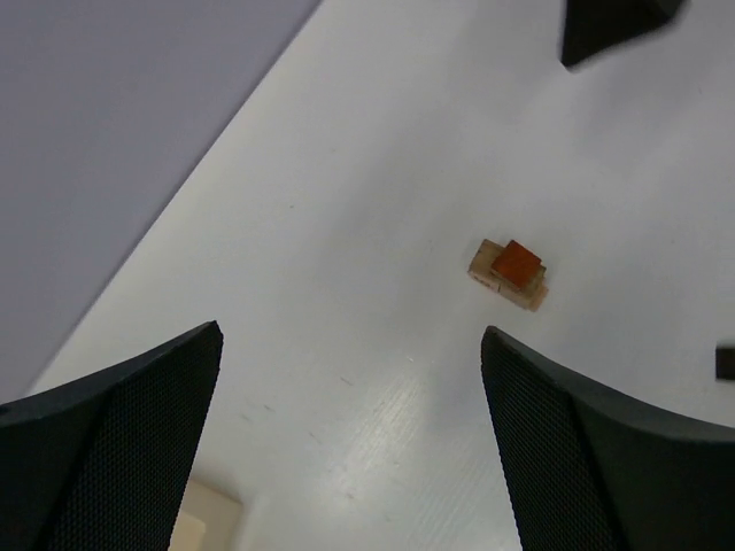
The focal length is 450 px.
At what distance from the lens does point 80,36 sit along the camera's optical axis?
0.386 m

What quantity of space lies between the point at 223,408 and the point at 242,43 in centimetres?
42.0

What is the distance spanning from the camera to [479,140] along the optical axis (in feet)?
1.602

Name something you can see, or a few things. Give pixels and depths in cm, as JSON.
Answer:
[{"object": "tower", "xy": [518, 265], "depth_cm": 36.3}]

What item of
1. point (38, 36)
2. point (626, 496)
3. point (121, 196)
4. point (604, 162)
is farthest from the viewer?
point (121, 196)

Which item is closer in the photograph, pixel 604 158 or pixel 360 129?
pixel 604 158

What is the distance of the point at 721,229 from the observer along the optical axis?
1.361 ft

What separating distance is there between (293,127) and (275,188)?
8.1 centimetres

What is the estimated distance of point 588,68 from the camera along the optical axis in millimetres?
479

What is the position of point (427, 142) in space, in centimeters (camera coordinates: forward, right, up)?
(50.1, 6.9, 15.1)

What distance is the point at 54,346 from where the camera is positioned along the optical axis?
0.544 meters

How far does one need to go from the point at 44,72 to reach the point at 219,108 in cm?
19.8

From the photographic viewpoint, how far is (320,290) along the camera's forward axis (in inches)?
19.26

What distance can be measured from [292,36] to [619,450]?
629mm

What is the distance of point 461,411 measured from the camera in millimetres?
429

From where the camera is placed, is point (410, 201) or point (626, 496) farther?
point (410, 201)

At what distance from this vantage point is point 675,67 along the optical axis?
45.9 centimetres

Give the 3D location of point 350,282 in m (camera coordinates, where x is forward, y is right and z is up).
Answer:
(0.484, -0.016, -0.005)
